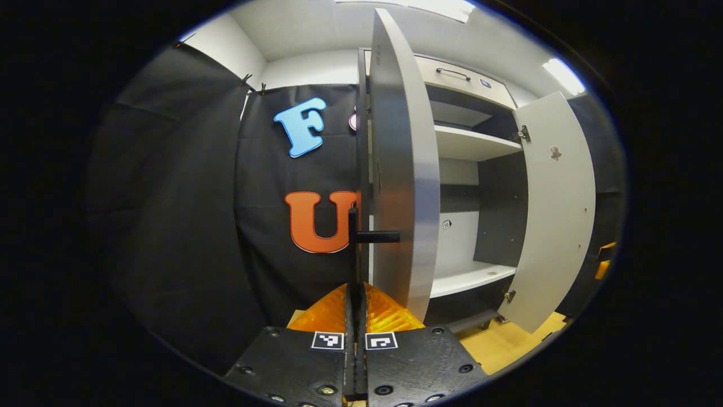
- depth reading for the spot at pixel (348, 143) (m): 0.725
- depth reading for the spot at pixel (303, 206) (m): 0.698
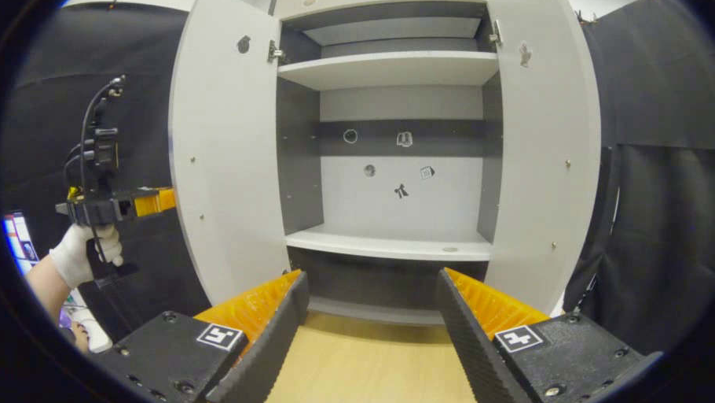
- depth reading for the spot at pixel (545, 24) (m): 0.152
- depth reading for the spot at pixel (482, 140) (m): 0.674
